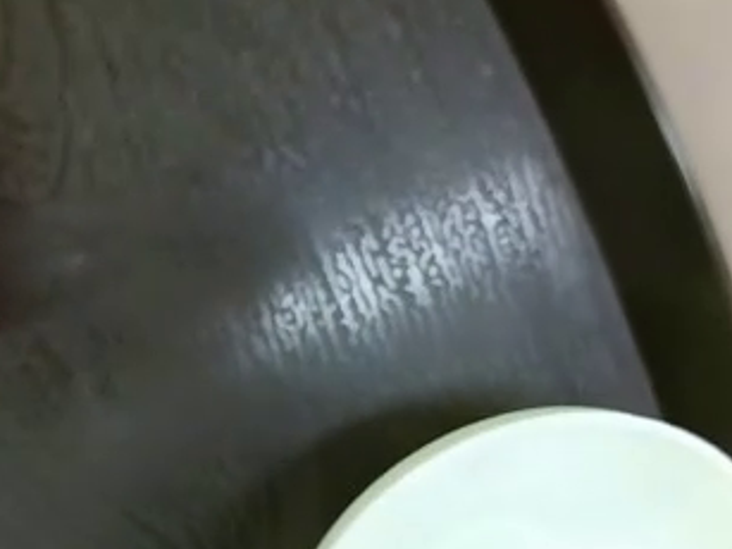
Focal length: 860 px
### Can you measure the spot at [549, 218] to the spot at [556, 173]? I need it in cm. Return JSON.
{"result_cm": 1.1}

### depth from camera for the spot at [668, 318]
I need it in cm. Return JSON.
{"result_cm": 19.7}

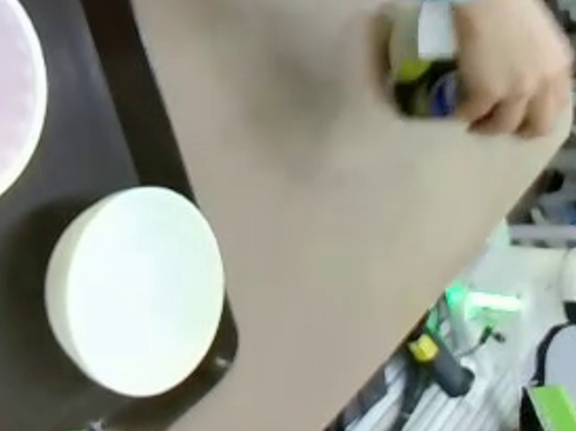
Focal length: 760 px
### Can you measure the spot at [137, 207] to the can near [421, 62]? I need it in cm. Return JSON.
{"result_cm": 35.5}

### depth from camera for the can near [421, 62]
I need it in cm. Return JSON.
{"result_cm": 65.8}

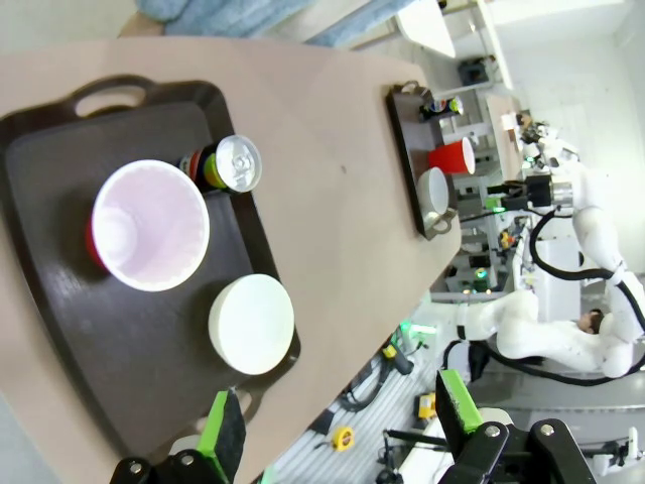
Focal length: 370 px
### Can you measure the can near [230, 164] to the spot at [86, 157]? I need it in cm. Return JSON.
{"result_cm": 15.0}

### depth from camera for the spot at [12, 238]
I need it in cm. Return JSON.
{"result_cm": 23.6}

